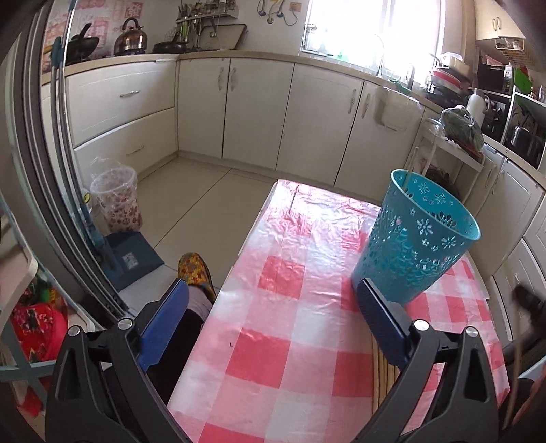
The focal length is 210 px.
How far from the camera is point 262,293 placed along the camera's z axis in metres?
0.241

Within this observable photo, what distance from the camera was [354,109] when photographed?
0.926m

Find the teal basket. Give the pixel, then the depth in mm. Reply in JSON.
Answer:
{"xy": [416, 239], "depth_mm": 163}

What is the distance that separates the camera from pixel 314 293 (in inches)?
9.99

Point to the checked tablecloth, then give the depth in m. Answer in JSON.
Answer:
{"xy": [290, 289], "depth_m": 0.253}

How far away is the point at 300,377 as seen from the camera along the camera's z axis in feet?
0.551

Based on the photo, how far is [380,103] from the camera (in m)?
0.821

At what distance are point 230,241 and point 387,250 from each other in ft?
2.492

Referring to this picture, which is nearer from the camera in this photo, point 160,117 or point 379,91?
point 379,91

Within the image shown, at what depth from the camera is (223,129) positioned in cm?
119.7

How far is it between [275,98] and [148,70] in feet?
2.453

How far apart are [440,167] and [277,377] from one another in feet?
4.211

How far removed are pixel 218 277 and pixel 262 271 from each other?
0.531 meters

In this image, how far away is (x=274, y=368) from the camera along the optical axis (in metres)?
0.172

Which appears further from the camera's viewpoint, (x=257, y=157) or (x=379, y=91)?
(x=257, y=157)

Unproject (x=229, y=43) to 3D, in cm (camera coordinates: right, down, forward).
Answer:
(-31.9, -134.9, 113.5)

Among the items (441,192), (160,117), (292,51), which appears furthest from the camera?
(292,51)

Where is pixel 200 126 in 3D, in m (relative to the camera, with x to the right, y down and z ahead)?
(-0.464, -0.621, 1.215)

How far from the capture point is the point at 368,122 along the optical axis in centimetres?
93.9
